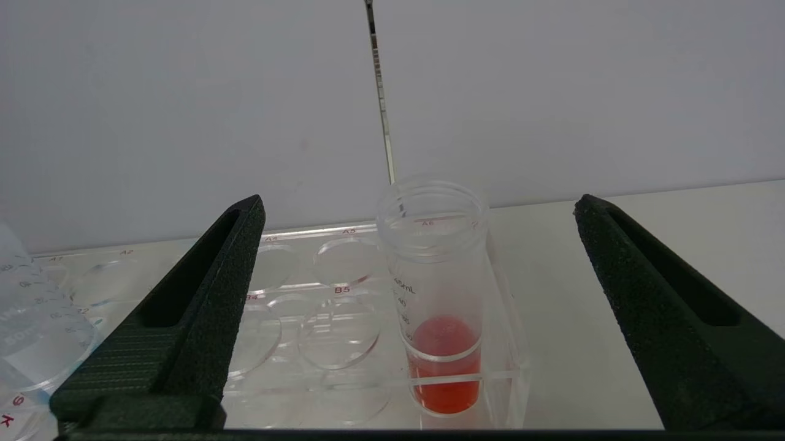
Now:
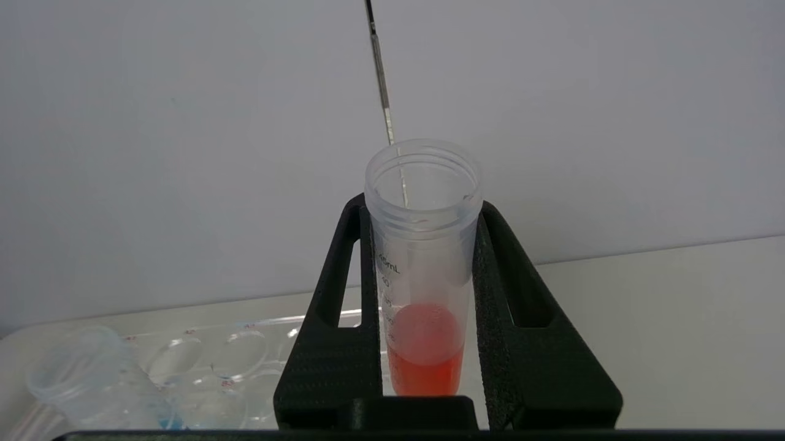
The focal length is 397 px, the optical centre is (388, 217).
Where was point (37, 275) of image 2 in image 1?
out of view
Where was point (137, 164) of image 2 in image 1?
[74, 63]
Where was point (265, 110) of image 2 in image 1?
out of view
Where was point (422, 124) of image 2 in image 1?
[414, 26]
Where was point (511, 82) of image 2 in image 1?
out of view
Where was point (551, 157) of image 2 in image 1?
[560, 76]
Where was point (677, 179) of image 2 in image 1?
[695, 111]
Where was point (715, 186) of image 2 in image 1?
[735, 121]
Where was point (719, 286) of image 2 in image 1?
[729, 231]
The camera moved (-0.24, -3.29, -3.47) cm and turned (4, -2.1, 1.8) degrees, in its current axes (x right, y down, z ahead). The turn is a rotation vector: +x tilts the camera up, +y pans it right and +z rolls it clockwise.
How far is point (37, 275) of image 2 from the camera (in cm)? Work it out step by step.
In image 1: out of view, so can't triangulate
Depth by eye ≈ 35.4 cm
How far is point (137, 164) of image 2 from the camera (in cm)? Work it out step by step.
In image 1: (74, 63)
Lens distortion: small
With the camera's turn undone = (74, 63) rotated by (-4, 2.1, -1.8) degrees = (100, 107)
Parallax in y = 107 - 164 = -57 px
Pixels from centre = 107 - 217 = -110 px
Depth = (focal length × move down - pixels from centre × move ahead) / parallax = (397 × (-3.29) - (-110) × (-3.47)) / (-57) = (-1306.13 - 381.7) / (-57) = -1687.83 / (-57) = 29.6 cm
